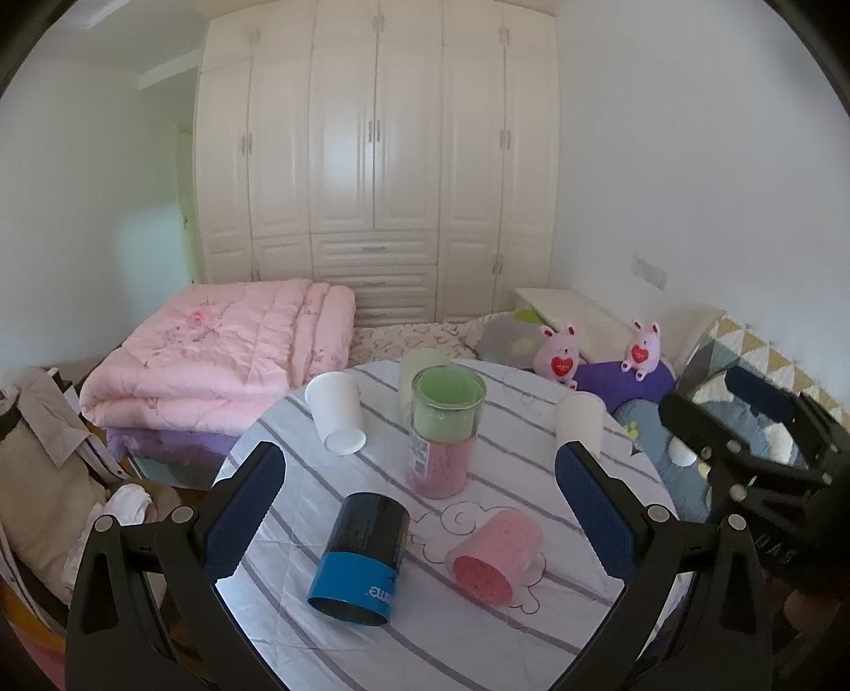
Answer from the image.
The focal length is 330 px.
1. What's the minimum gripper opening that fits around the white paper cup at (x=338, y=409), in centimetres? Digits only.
5.9
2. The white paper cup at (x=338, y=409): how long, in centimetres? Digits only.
10.4
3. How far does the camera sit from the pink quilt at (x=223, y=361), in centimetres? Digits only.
83.0
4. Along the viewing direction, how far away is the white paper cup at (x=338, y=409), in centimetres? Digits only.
36.4
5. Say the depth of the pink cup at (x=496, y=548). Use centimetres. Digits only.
21.3
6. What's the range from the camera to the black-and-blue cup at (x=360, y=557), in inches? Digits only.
7.9
